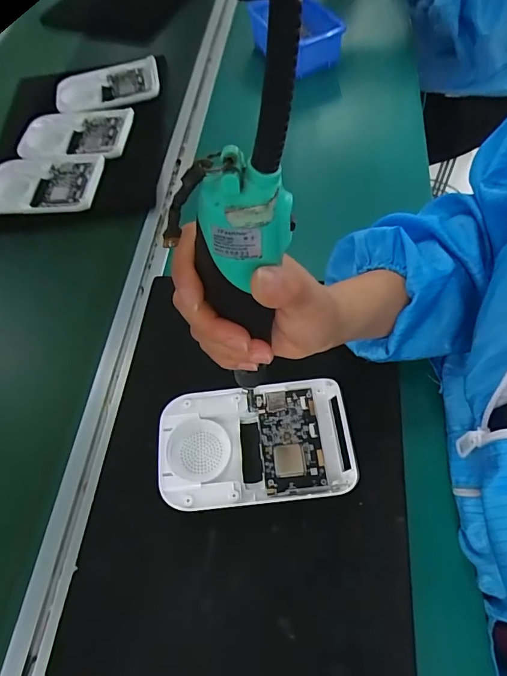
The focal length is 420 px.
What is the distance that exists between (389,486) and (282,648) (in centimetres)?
13.6

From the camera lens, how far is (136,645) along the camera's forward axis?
292 mm

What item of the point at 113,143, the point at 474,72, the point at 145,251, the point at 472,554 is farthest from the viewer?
the point at 474,72

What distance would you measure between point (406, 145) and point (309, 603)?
821 millimetres

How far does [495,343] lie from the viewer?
242 millimetres

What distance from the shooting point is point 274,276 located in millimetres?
191

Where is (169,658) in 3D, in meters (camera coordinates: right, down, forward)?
(-0.058, 0.221, 0.288)

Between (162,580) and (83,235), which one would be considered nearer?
(162,580)

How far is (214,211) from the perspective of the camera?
17.4 cm

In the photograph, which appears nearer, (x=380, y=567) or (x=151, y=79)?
(x=380, y=567)

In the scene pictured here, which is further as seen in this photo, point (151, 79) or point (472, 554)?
point (151, 79)

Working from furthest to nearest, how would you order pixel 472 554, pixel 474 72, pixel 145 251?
pixel 474 72 → pixel 145 251 → pixel 472 554

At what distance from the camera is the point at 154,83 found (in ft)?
1.923

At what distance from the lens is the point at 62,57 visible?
2.311ft

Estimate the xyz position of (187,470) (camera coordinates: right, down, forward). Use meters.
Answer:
(-0.055, 0.110, 0.344)

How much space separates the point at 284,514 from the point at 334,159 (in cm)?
65.4

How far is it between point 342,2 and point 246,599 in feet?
2.964

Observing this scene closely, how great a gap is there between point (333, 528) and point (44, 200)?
0.485 metres

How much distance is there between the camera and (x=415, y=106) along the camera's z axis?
2.513 feet

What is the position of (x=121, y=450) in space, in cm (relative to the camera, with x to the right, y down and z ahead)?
(-11.8, 10.1, 37.4)

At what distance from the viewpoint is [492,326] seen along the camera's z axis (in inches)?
9.88

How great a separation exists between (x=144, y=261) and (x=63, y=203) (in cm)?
12.7

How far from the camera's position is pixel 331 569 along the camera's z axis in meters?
0.304
